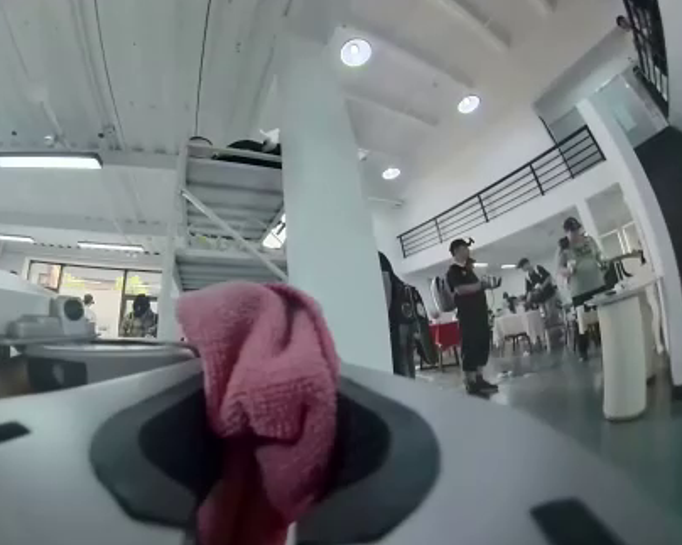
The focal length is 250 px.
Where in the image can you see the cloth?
[264,385]

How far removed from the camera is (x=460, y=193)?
22.865ft

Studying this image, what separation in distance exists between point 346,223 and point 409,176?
27.369 ft

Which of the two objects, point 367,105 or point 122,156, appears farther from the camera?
point 367,105

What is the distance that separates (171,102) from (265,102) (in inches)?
31.09

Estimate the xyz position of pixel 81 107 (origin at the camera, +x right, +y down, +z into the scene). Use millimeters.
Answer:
(-2088, -1329, 1149)

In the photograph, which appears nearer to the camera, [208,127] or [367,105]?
[208,127]

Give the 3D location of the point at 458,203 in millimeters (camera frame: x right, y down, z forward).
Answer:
(3371, -1858, 7008)

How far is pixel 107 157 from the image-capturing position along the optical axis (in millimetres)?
1697

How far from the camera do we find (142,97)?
1.321m

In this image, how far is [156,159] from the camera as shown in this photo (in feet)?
6.433

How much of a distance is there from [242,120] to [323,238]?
70.36 inches

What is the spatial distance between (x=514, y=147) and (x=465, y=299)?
18.235 ft

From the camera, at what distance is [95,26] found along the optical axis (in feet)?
2.161

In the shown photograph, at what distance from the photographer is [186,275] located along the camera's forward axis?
3.799 feet

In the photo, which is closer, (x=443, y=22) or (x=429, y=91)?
(x=443, y=22)

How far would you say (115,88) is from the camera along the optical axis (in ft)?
3.762

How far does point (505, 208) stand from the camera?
20.261 feet
